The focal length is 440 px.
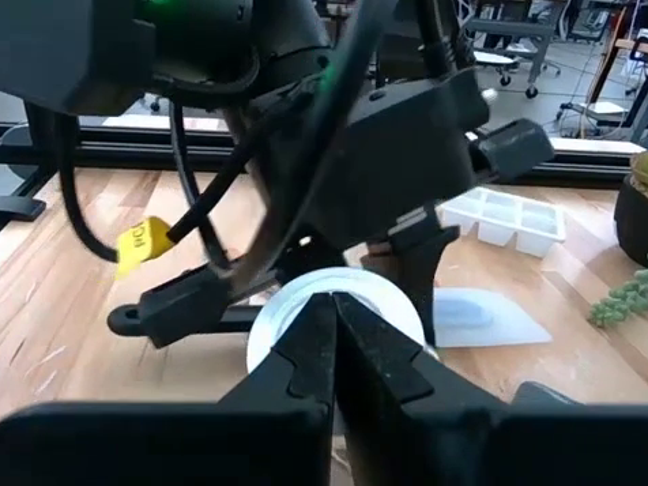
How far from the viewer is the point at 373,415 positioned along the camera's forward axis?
0.234 ft

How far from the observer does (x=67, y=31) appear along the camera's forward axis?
0.103m

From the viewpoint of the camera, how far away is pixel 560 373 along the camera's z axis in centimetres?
25.3

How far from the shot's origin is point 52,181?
36.7 centimetres

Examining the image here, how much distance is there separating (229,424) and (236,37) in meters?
0.152

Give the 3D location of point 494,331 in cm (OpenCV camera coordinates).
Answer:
(10.1, 5.2, 27.1)

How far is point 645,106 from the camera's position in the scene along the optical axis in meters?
2.394

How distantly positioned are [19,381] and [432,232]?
20.0 cm

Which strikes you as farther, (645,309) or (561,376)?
(645,309)

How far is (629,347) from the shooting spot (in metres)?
0.279

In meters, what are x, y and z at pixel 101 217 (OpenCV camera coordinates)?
(-0.171, -0.020, 0.330)

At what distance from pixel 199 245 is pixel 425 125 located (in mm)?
226

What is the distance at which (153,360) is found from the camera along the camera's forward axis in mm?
222

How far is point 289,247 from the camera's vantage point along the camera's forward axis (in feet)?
0.549

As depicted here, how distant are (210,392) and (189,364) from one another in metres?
0.021

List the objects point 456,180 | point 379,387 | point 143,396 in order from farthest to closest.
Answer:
1. point 143,396
2. point 456,180
3. point 379,387

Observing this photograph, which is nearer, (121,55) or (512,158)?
(121,55)

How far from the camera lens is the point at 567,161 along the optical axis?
1.630ft

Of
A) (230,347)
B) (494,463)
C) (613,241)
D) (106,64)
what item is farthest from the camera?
(613,241)

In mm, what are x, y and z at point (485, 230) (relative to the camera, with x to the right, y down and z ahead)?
(130, -10, 369)

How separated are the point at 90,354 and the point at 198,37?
165mm

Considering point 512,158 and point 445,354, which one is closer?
point 512,158

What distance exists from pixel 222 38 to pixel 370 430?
0.137 meters
